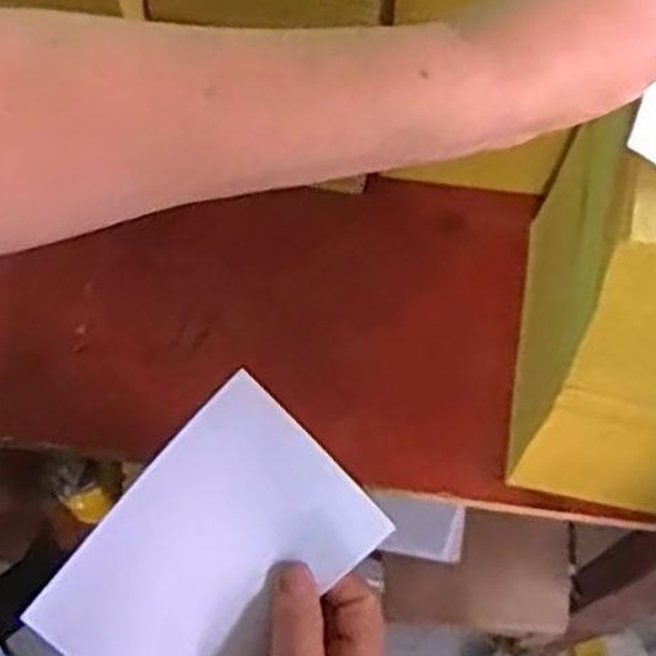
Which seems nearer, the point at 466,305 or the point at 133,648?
the point at 133,648

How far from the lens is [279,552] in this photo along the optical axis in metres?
0.475

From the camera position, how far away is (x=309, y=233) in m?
0.573

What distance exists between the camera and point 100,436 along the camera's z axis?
529 mm

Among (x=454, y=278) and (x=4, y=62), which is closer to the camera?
(x=4, y=62)

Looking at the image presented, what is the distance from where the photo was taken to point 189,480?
18.14 inches

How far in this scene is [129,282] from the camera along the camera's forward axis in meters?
0.564

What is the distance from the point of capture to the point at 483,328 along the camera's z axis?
21.27 inches

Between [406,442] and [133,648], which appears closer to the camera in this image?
[133,648]

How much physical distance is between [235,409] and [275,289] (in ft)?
0.384

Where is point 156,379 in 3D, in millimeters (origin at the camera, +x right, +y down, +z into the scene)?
(-98, 28, 540)

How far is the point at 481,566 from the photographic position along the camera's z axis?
829mm

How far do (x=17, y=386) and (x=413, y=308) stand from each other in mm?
229

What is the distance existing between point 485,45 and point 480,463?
0.276 m

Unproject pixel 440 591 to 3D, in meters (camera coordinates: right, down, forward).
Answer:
(0.095, 0.223, 0.831)

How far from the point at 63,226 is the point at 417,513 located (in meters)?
0.570

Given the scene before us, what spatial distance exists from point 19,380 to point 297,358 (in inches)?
6.20

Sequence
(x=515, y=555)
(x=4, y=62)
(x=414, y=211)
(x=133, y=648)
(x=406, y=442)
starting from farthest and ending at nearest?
1. (x=515, y=555)
2. (x=414, y=211)
3. (x=406, y=442)
4. (x=133, y=648)
5. (x=4, y=62)

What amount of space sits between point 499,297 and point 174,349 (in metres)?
0.189

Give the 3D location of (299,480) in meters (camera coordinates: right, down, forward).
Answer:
(-0.014, 0.075, 0.476)

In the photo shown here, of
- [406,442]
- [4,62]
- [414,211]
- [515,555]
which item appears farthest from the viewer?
[515,555]

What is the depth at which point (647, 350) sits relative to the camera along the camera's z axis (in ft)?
1.245

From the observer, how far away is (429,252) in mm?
564
